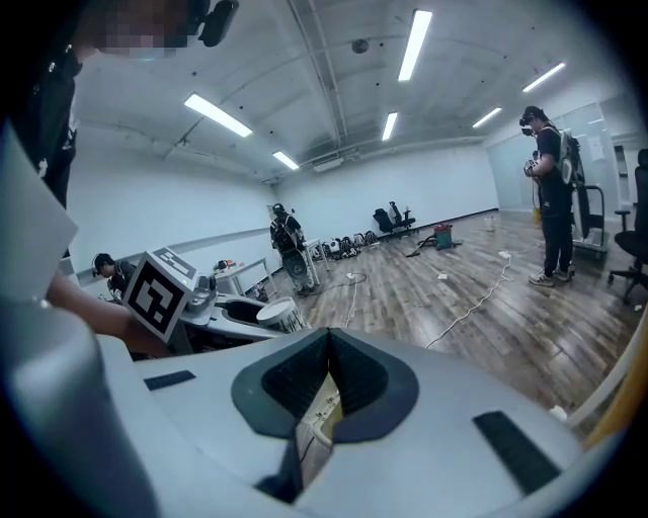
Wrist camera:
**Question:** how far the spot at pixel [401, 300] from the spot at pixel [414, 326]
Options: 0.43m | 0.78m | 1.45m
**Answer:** 0.43m

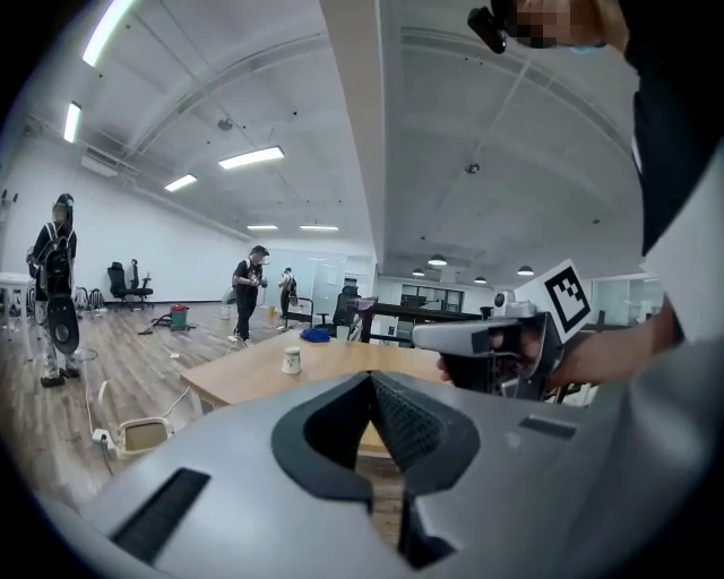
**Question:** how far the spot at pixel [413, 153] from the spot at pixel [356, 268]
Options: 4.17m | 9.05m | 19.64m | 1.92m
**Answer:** 4.17m

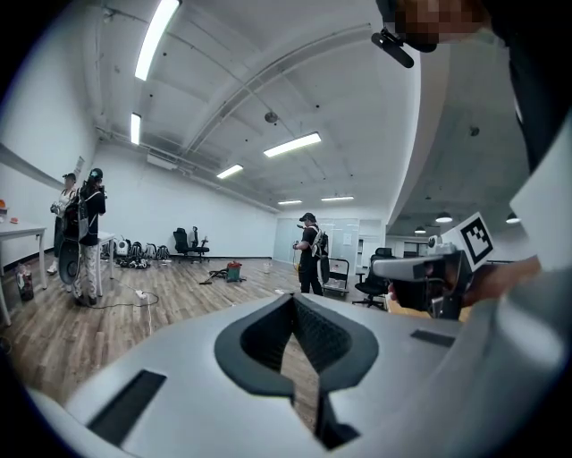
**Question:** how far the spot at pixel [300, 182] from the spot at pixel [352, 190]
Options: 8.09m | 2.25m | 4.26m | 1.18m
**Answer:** 2.25m

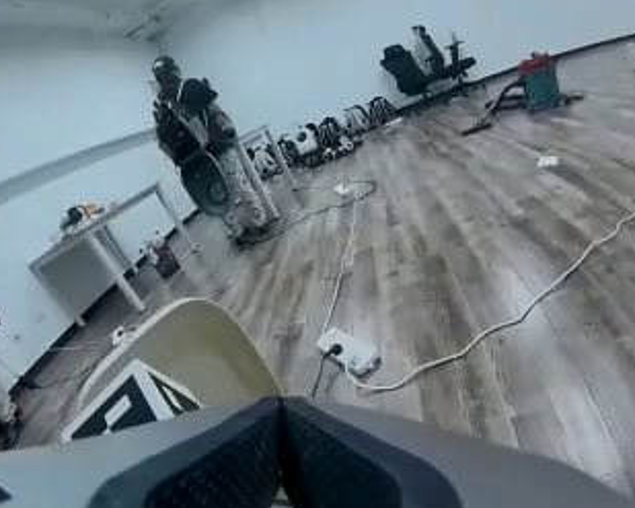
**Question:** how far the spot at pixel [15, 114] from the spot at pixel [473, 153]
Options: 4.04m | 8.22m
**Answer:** 4.04m

